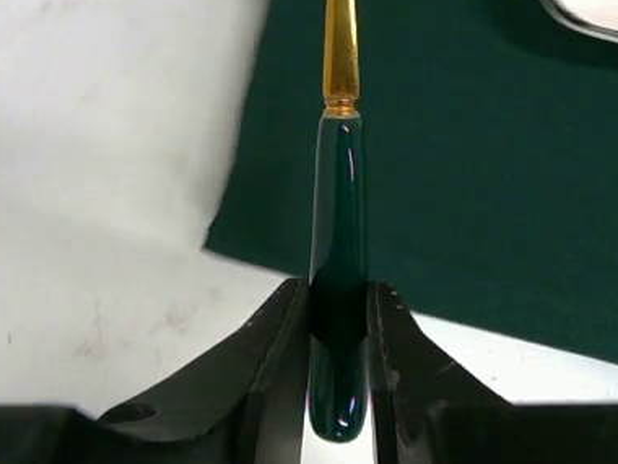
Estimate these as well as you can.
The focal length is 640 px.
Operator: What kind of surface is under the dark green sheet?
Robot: It is a white surface with some faint marks on it.
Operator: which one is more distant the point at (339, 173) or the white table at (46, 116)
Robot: The white table.
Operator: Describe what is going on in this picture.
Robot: A black two-fingered gripper is holding a slim brush-like tool by its dark, glossy handle, which has a clear section and a gold metal part at the top. Behind it, a dark green sheet that looks like cloth lies on a white surface. Part of a rounded, metallic-looking rim shows in the top right corner.
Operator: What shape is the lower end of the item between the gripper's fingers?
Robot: It is smooth and rounded, like an elongated teardrop.
